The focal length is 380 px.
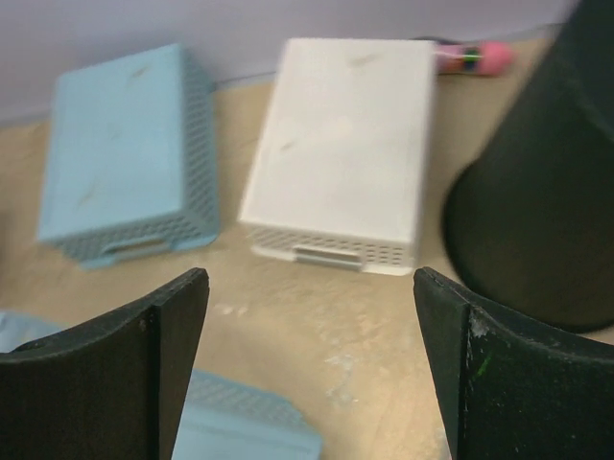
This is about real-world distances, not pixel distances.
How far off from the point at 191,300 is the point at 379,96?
0.378 meters

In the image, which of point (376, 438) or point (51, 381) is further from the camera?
point (376, 438)

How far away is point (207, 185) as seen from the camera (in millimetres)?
506

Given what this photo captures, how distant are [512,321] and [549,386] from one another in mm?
26

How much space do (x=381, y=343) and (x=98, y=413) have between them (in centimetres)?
38.2

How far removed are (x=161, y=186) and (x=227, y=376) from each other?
0.780ft

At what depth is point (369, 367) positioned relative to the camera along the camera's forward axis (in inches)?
16.53

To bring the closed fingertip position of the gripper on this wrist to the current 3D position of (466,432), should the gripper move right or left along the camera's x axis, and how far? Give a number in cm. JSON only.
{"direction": "right", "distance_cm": 4.2}

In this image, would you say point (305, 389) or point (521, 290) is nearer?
point (521, 290)

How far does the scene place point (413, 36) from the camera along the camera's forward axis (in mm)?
561

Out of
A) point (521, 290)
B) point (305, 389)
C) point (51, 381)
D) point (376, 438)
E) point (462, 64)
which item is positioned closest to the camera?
point (51, 381)

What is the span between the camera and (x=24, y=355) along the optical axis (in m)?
0.066

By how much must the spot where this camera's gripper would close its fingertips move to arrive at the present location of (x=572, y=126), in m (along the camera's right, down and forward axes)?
(0.143, -0.076, 0.054)

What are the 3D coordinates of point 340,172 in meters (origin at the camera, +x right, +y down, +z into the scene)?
(0.029, -0.069, 0.414)

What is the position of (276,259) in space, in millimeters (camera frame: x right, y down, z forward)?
(-47, 31, 481)

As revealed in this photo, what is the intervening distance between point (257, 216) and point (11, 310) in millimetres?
394

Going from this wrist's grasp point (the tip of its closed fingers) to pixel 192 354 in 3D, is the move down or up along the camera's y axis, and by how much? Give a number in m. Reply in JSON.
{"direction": "down", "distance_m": 0.026}

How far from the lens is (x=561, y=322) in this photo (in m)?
0.368

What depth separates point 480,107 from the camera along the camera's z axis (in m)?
0.508

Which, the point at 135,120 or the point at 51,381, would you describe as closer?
the point at 51,381

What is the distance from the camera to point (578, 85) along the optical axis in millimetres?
195

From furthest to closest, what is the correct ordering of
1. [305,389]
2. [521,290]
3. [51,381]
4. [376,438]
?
[305,389] > [376,438] > [521,290] > [51,381]

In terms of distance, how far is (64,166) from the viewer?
0.482 meters

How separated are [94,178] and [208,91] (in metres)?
0.224

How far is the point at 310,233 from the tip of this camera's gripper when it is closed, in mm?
255

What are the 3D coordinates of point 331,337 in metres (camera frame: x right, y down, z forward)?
(0.021, 0.119, 0.438)

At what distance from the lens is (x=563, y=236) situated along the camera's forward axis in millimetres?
254
